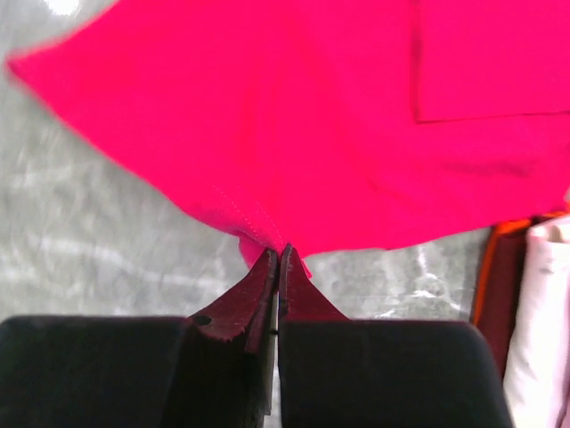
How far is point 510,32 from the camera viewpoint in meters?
0.212

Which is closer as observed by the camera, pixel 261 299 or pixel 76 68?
pixel 261 299

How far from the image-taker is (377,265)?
0.253 m

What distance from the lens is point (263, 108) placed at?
199 millimetres

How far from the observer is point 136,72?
6.99 inches

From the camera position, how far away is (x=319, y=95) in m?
0.203

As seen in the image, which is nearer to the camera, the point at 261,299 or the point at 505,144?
the point at 261,299

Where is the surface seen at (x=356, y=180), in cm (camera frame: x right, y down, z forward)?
(4.6, -2.2, 22.6)

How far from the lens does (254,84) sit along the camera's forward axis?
19.4 centimetres

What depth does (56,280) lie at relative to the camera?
0.673 ft

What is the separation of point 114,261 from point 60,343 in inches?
7.63

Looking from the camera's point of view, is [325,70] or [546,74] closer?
[325,70]

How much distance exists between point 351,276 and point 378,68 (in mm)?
138

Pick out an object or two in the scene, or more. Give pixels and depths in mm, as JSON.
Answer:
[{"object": "folded white t-shirt", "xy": [539, 312], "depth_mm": 220}]

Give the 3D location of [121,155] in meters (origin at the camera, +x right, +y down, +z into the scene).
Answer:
(-0.086, -0.031, 0.188)

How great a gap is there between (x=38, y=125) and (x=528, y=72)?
289mm

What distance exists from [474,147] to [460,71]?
51mm

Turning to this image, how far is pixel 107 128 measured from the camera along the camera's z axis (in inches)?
7.10
